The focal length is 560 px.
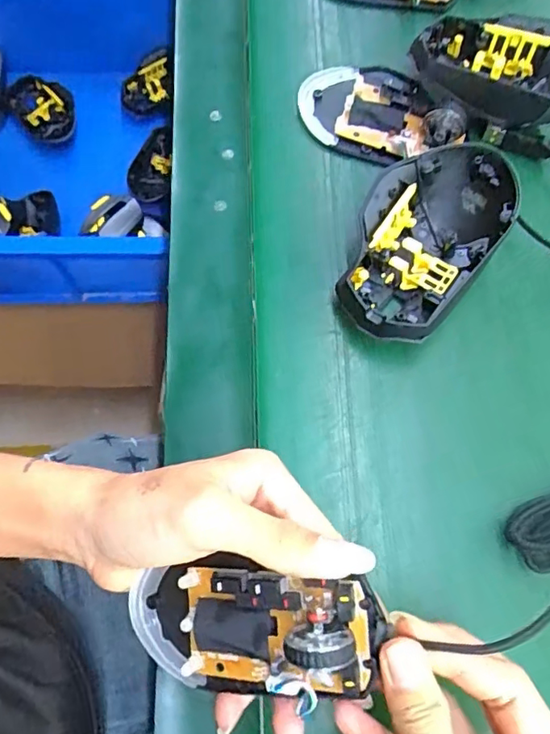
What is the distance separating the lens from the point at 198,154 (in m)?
0.355

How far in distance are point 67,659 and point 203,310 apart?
0.207 m

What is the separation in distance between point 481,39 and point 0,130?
2.178 feet

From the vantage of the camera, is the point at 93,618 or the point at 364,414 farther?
the point at 93,618

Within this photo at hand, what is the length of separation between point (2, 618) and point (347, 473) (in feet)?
0.669

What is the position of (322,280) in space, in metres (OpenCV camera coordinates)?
(0.028, -0.052, 0.335)

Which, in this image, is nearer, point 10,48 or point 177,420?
point 177,420

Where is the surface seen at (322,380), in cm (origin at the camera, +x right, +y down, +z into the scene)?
(2.7, 0.8, 31.5)

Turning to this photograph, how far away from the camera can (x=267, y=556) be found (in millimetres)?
217

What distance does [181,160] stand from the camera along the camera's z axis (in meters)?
0.354

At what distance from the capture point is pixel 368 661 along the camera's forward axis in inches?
8.53

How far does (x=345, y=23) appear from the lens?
39.8cm

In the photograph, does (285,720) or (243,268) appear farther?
(243,268)

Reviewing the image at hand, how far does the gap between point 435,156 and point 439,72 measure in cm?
5.9

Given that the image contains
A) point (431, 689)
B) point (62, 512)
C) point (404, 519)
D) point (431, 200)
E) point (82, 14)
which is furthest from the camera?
point (82, 14)

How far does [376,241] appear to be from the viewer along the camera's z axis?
30.9 cm

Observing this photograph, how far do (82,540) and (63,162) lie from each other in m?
0.687

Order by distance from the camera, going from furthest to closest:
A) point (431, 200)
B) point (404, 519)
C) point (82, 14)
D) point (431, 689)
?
point (82, 14), point (431, 200), point (404, 519), point (431, 689)

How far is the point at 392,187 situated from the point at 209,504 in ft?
0.667

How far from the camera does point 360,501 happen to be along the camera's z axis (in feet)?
0.972

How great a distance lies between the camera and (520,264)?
0.339 metres

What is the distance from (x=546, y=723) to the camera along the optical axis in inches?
7.94

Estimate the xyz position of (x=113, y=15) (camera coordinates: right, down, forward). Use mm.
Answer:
(-205, -446, 708)
